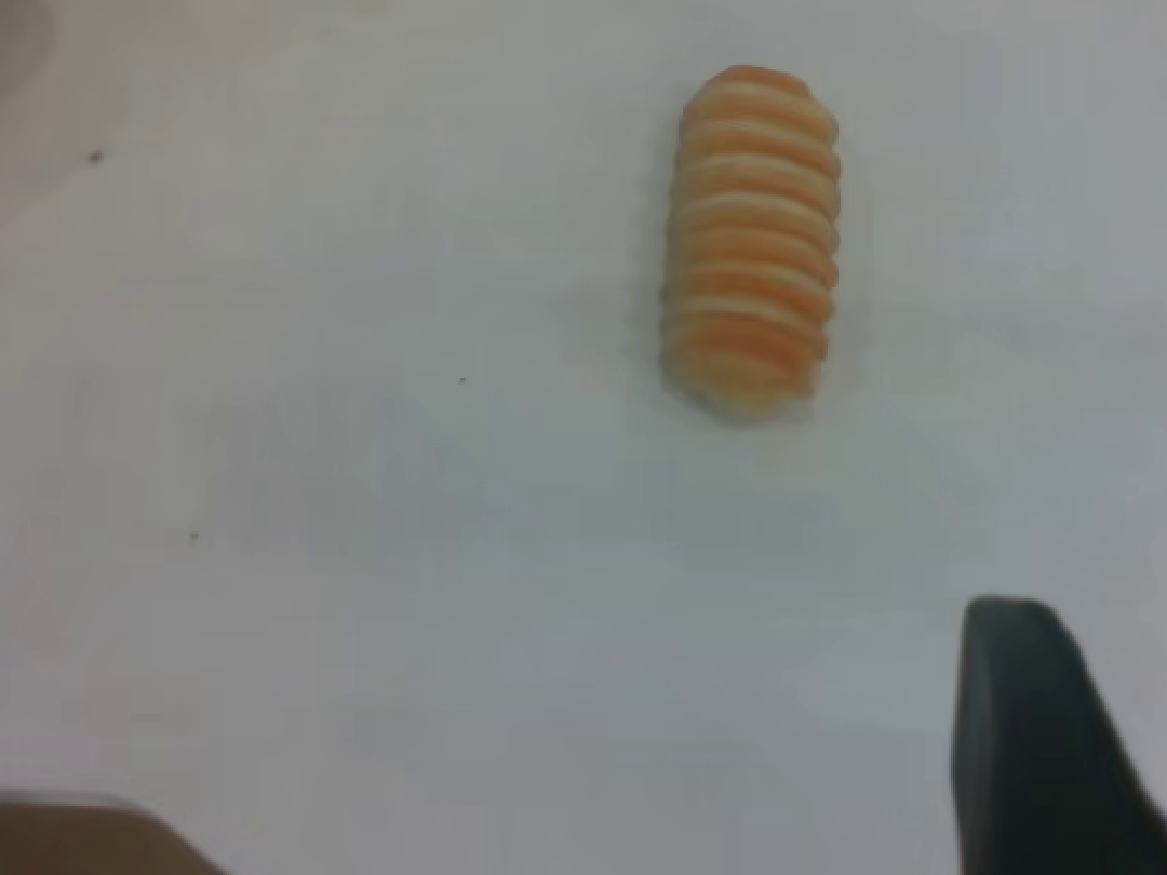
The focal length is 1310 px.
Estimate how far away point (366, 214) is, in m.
0.50
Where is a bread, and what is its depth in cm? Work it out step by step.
Location: (757, 199)
Opposite edges: (671, 235), (835, 248)
Span in the image = sqrt((835 - 671)^2 + (248 - 235)^2) = 165 px
Physical span: about 5.9 cm
Distance from the camera = focal length * physical span / span in the image = 1310 * 5.9 / 165 = 46.8 cm
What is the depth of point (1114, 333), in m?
0.50
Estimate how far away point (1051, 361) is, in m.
0.49
